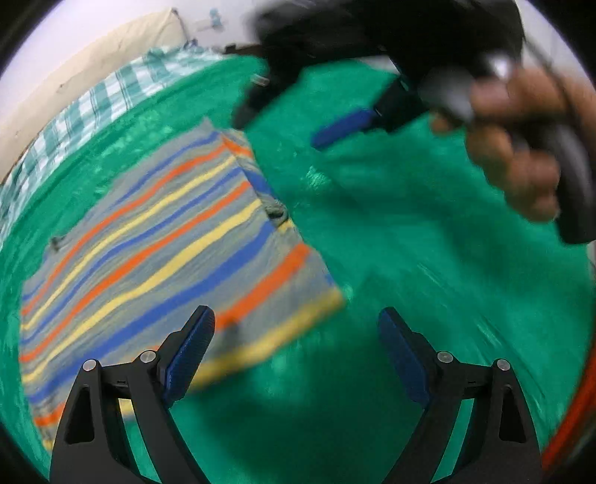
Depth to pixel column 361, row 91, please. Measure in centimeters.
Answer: 29.0 centimeters
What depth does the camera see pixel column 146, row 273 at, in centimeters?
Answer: 15.3 centimeters
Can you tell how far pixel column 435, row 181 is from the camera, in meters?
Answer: 0.180 meters
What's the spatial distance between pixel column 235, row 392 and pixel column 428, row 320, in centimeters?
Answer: 12.1 centimeters
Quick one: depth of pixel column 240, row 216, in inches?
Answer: 6.7 inches
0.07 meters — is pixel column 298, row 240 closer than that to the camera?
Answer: no
